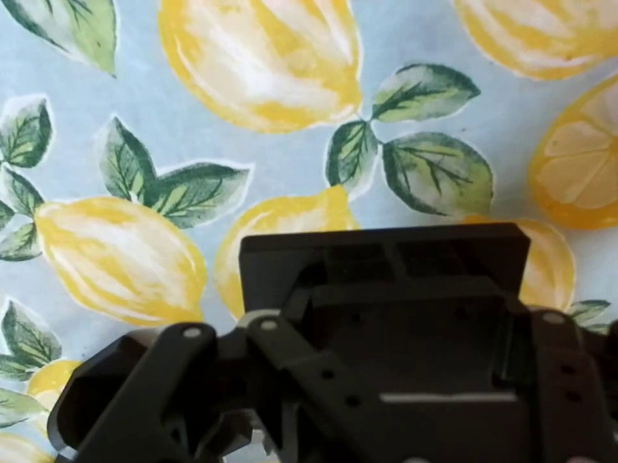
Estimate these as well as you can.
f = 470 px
Need to know how much deeper point column 44, row 25 is than point column 192, row 340. (in cm)
5.7 cm
So how far away from us is point column 35, row 56 in this picture, in cm?
17.5 cm
How far away does the black block at column 386, row 249 sit from the point where this was shot, in cm?
15.6 cm
Is point column 154, row 245 in excess of 30 cm from the lens? Reply YES or NO.
NO
Figure out whether point column 232, row 309 or point column 167, row 424 is nearer the camera.
Point column 167, row 424
Say the depth of point column 407, row 220. (in cm)
21.6 cm
How far apart are point column 167, row 424 and the black block at column 386, row 249 in real space, point to point, in cm?
9.2 cm
Distance between point column 154, row 245 and point column 44, row 25 please
(in cm)
9.7 cm
